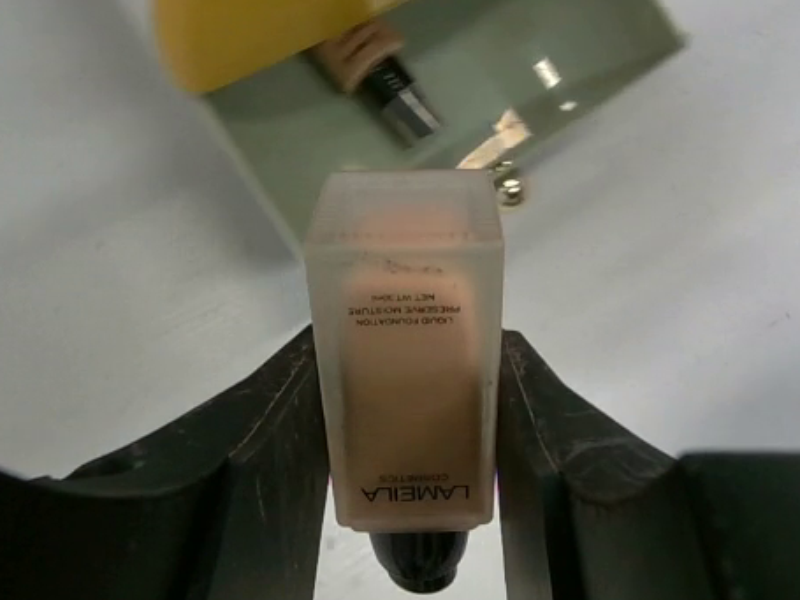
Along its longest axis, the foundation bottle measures 7.0 cm.
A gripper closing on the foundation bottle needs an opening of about 3.1 cm.
